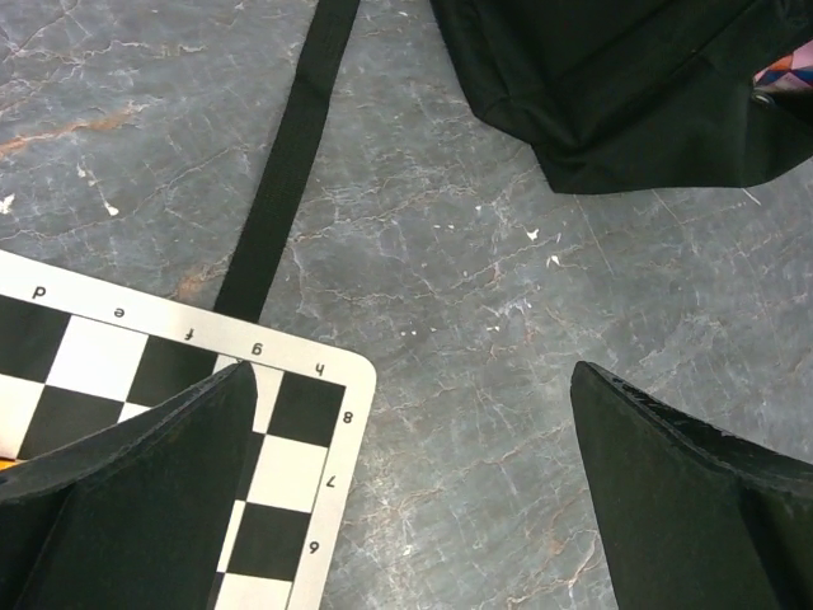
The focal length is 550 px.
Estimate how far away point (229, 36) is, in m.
0.33
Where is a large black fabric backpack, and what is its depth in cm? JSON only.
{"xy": [611, 79], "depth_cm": 32.7}
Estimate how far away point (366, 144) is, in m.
0.35
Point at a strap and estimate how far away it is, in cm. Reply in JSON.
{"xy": [267, 228], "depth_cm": 32.2}
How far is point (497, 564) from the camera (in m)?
0.35
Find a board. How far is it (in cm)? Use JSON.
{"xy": [28, 352], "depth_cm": 26.9}
